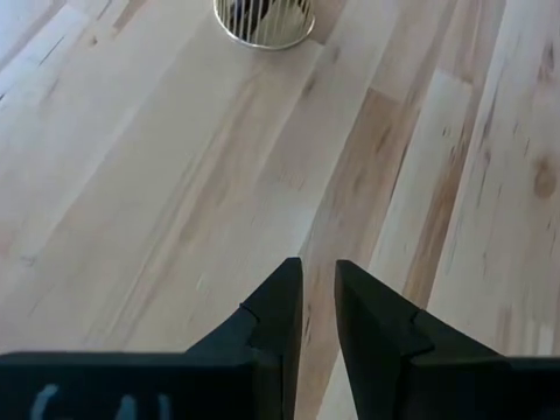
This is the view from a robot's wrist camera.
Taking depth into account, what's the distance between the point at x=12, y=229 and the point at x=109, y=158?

6.6 centimeters.

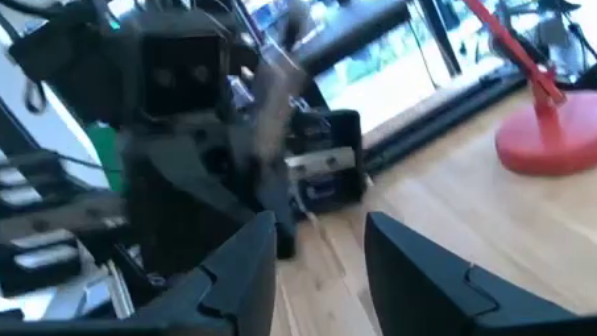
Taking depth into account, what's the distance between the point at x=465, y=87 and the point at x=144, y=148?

71.6 centimeters.

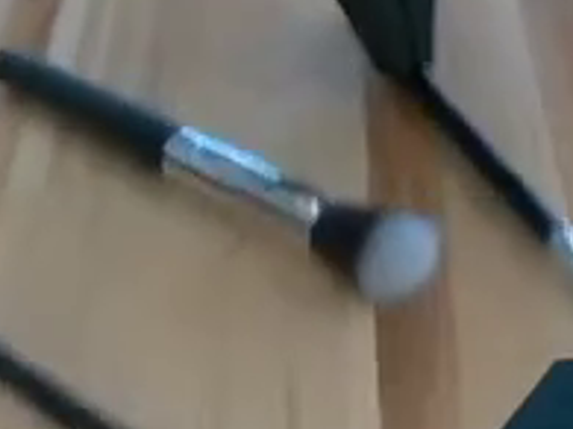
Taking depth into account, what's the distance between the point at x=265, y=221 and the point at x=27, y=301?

5.4 centimeters.

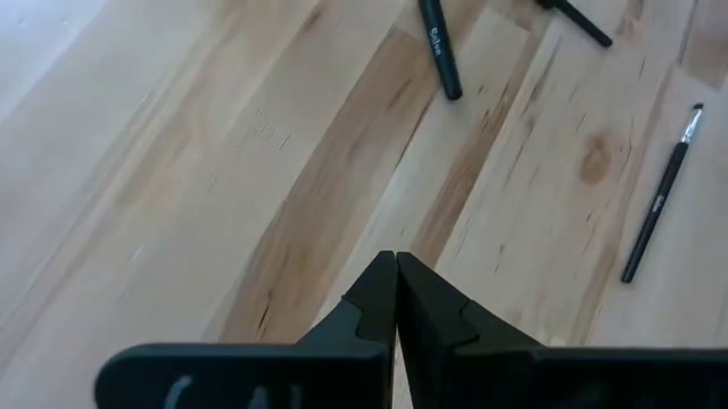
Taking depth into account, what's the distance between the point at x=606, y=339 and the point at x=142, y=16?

31.4 centimeters.

